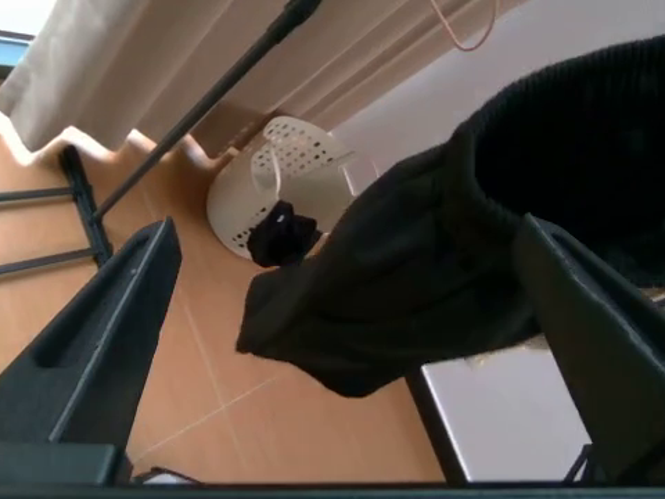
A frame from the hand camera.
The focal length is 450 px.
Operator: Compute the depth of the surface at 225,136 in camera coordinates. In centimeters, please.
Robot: 135.9 cm or so.
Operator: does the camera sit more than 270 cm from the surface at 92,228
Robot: no
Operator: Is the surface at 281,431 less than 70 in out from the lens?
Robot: yes
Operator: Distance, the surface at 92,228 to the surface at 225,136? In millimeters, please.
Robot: 471 mm
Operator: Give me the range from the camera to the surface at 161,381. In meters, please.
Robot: I'd say 1.114 m.
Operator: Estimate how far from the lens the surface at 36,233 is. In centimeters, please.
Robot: Close to 102.3 cm.
